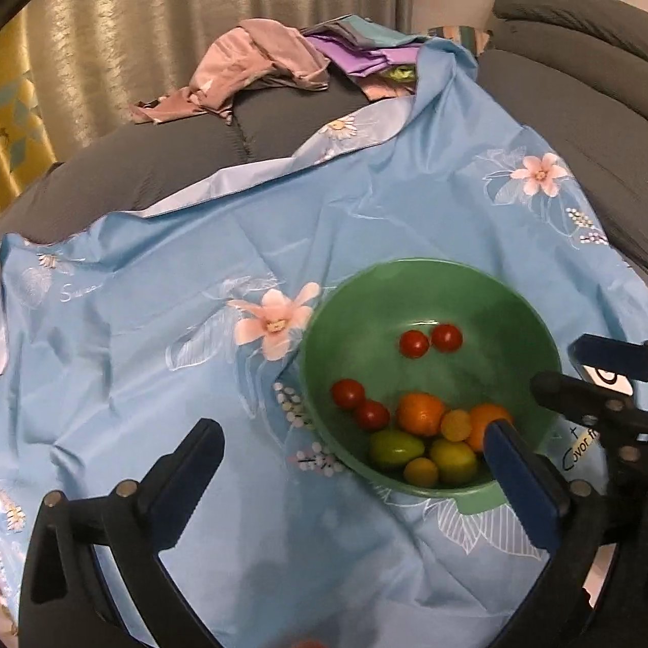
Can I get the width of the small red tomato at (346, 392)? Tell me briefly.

I'd estimate 2.7 centimeters.

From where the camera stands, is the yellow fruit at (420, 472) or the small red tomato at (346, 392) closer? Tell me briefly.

The yellow fruit is closest.

